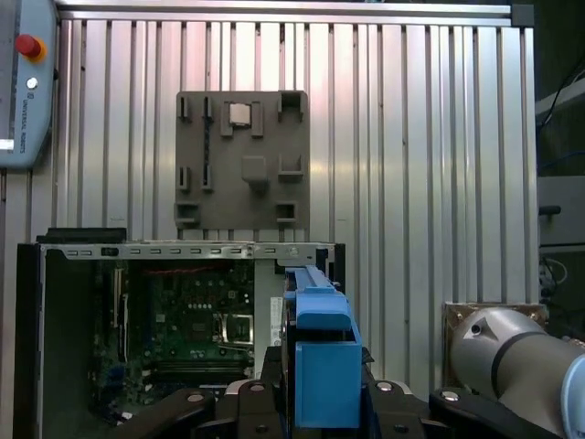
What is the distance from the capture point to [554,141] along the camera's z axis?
1466 mm

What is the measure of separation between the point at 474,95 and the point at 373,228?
10.94 inches

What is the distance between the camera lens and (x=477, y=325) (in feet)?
1.781

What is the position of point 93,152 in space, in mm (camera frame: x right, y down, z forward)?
(-313, -114, 572)

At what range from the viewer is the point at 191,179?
0.563m

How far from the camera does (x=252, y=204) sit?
1.866 feet

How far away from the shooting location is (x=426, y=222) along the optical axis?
58.2 cm

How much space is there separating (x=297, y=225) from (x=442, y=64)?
0.358 meters

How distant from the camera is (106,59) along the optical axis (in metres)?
0.579

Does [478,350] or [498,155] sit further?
[498,155]

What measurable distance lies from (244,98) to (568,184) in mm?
1018

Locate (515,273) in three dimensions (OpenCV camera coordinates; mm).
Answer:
(365, 81, 583)

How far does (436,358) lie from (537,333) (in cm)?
15.2

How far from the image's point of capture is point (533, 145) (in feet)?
1.948

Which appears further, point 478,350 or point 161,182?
point 161,182

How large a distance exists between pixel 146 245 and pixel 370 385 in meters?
0.335

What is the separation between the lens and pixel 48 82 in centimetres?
53.7

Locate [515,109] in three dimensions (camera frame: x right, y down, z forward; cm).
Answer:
(37.3, -18.9, 59.4)

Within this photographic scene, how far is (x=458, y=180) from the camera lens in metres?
0.586

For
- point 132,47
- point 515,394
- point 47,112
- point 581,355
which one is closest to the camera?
point 581,355

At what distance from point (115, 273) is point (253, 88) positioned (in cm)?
35.8

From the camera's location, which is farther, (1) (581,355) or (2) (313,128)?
(2) (313,128)

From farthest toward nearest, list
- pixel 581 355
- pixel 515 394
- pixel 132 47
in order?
pixel 132 47 > pixel 515 394 > pixel 581 355
